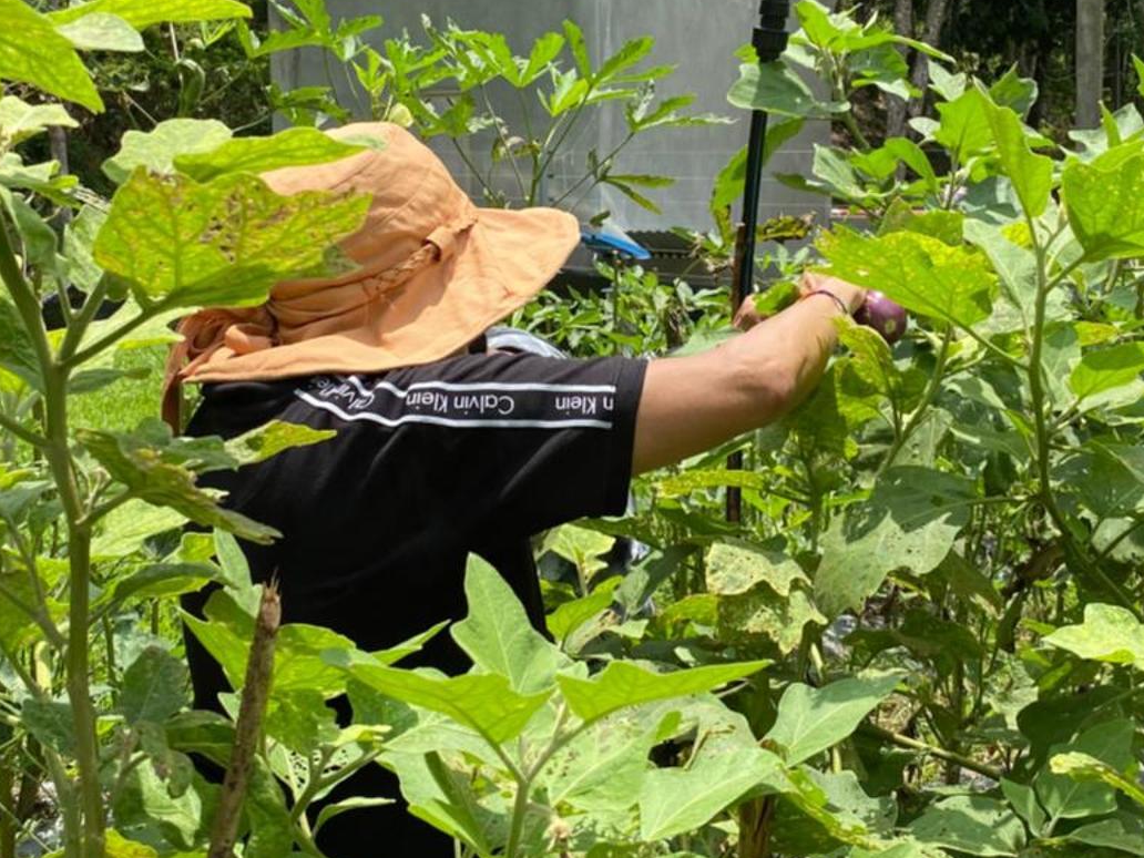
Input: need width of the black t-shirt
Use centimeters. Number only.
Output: 43
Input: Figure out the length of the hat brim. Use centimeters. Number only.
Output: 36
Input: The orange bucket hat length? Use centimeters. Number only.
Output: 37
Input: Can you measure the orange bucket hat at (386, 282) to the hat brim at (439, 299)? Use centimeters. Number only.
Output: 5
